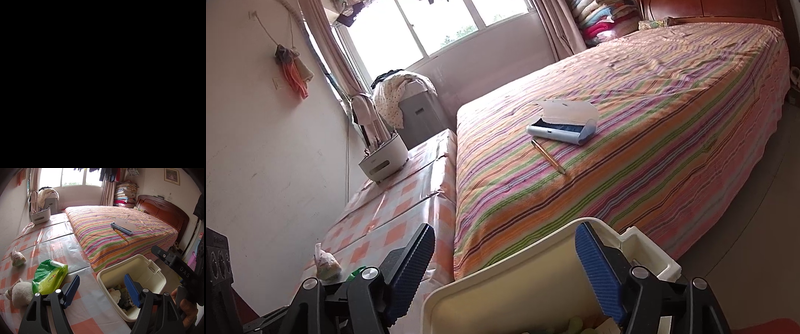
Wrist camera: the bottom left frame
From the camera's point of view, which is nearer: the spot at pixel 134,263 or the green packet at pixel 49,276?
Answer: The green packet at pixel 49,276 sits closer.
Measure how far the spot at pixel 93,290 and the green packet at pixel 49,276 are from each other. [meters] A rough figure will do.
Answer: Roughly 0.12m in a straight line.
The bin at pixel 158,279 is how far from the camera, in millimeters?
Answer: About 237mm from the camera.
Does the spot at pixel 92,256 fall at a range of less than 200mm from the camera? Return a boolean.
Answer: false
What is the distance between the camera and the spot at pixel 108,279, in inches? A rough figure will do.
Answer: It's about 10in away.
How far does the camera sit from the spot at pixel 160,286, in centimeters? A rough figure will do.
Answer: Approximately 22cm.
